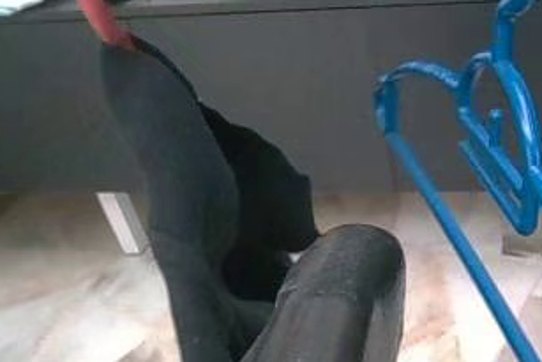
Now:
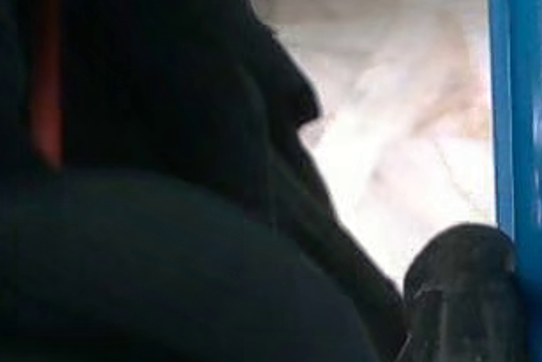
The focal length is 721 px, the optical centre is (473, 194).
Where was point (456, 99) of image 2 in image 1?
[431, 328]
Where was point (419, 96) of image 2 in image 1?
hidden
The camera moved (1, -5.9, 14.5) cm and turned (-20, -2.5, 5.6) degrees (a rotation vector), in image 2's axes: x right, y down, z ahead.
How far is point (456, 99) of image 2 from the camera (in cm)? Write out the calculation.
In image 1: (431, 328)
Lens distortion: small
Without the rotation = (431, 328) rotated by (20, 2.5, -5.6) degrees = (464, 76)
Parallax in y = 76 - 99 = -23 px
Pixels from centre = 76 - 194 = -118 px
Depth = (focal length · move down - pixels from centre · move ahead) / parallax = (721 · (-5.9) - (-118) · 14.5) / (-23) = (-4253.9 - (-1711)) / (-23) = -2542.9 / (-23) = 110.6 cm
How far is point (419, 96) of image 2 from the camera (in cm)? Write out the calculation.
In image 1: hidden, so can't triangulate
Estimated depth ≈ 113.8 cm
